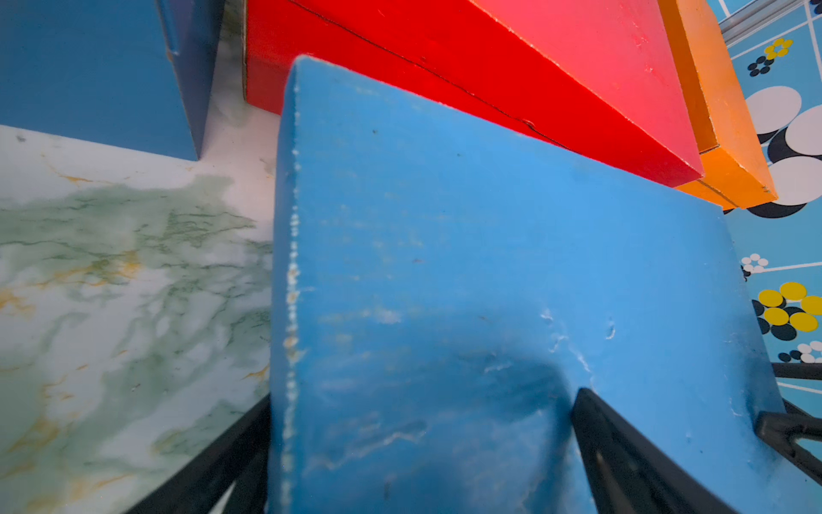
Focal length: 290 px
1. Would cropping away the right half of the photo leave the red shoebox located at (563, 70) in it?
no
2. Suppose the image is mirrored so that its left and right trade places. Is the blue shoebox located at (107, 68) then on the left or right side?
right
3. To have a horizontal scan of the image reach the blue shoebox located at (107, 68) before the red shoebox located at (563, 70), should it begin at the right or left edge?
left
